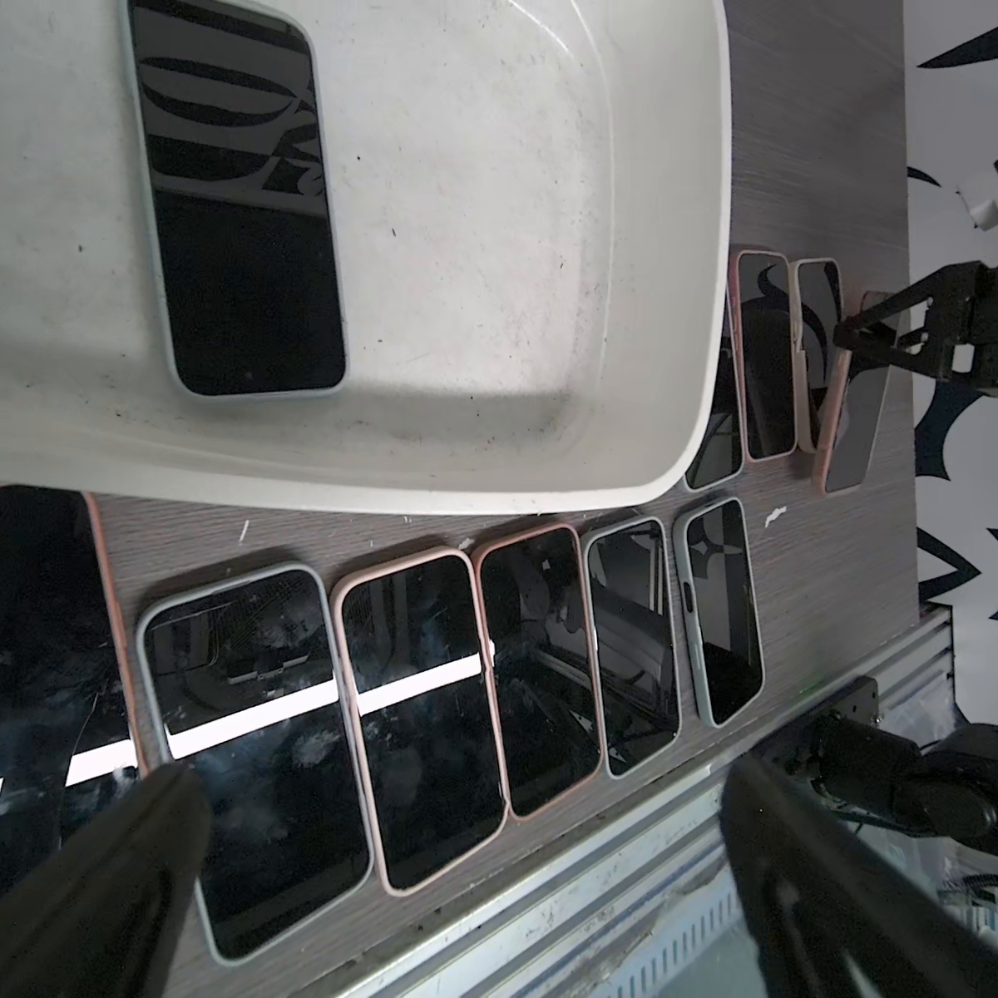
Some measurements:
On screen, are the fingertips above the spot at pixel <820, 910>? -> yes
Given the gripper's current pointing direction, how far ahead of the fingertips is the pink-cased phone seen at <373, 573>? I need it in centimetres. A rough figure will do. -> 15 cm
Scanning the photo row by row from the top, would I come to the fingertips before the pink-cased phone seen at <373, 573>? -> no
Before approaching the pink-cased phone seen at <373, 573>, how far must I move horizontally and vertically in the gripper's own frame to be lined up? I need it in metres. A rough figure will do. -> left: 0.03 m / down: 0.07 m
